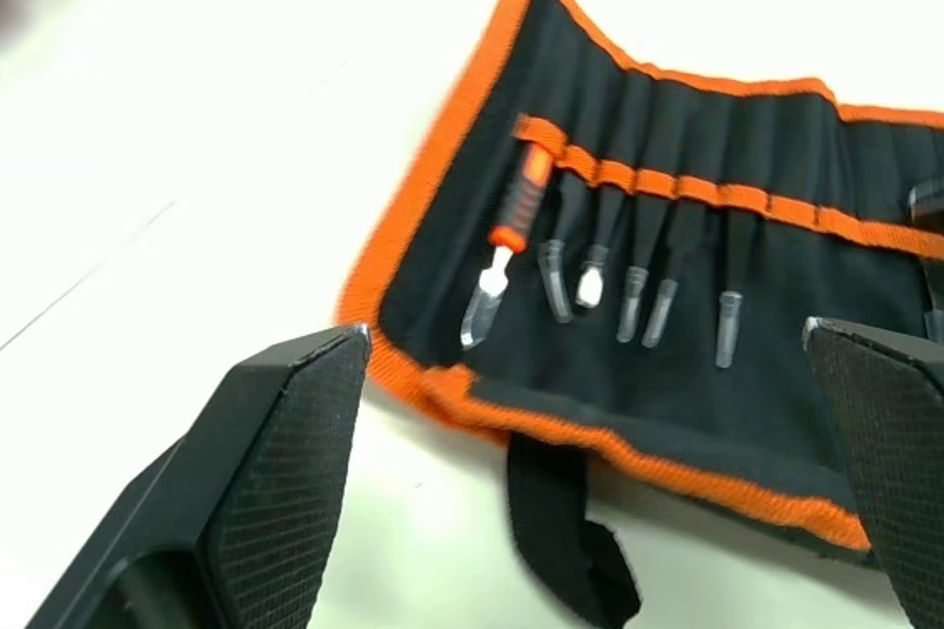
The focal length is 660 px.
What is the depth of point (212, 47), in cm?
26.7
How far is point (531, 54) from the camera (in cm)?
22.0
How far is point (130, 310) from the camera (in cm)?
19.1
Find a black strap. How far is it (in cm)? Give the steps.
Position in the image: (566, 536)
Edges: (520, 551), (594, 522)
Size in the image = √((594 − 520)² + (551 − 522)²) = 79 px
Real size ≈ 1.9 cm
Depth = focal length × real size ÷ size in the image = 660 × 1.9 ÷ 79 = 15.9 cm
